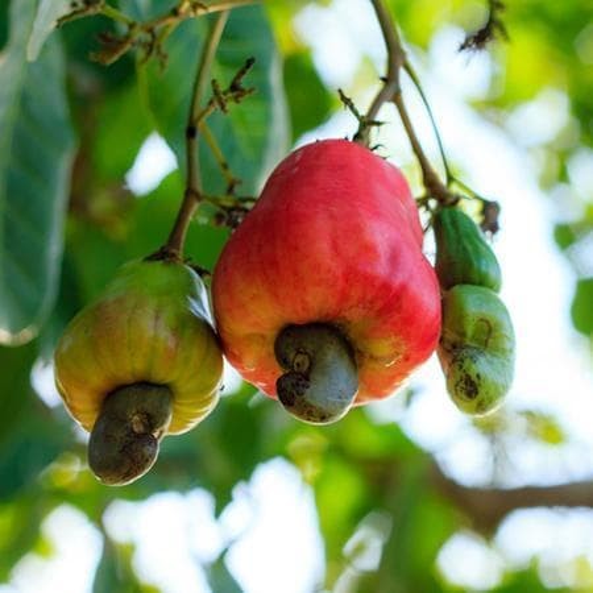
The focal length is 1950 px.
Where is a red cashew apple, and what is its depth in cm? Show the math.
Position in the image: (328, 282)
Edges: (312, 422), (341, 140)
Span in pixels = √((341 - 312)² + (422 - 140)²) = 283 px
True span ≈ 8.0 cm
Distance = focal length × true span / span in pixels = 1950 × 8.0 / 283 = 55.1 cm
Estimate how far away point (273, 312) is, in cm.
54.4
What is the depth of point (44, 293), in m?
0.75
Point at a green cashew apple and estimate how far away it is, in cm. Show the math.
Position in the image: (139, 365)
Edges: (104, 481), (170, 262)
Span in pixels = √((170 - 104)² + (481 - 262)²) = 229 px
True span ≈ 6.6 cm
Distance = focal length × true span / span in pixels = 1950 × 6.6 / 229 = 56.2 cm
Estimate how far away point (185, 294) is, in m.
0.58
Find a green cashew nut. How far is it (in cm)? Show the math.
Position in the image: (476, 348)
Edges: (471, 285), (481, 414)
Span in pixels = √((481 - 471)² + (414 - 285)²) = 129 px
True span ≈ 3.8 cm
Distance = focal length × true span / span in pixels = 1950 × 3.8 / 129 = 57.4 cm
